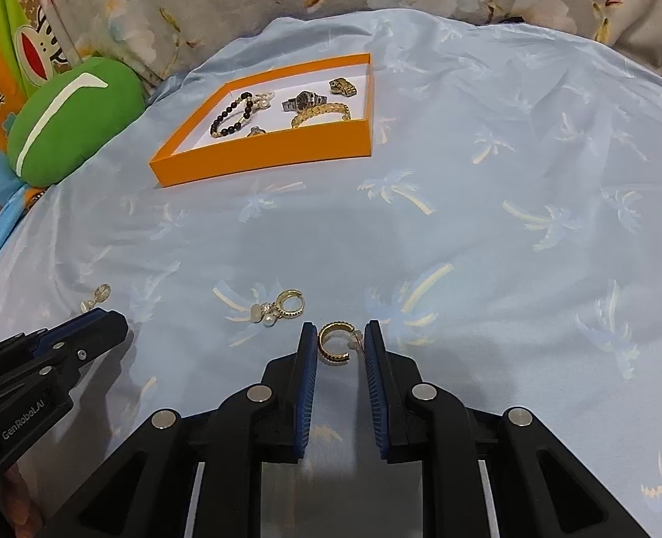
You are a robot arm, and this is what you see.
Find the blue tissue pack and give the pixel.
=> no blue tissue pack in this image
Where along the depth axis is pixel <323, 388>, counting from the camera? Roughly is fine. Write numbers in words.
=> one hundred twenty-eight millimetres
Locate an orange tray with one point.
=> <258, 158>
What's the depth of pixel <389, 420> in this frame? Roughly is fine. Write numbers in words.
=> seventy millimetres
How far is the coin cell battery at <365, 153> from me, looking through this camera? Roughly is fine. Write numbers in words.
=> not in the image
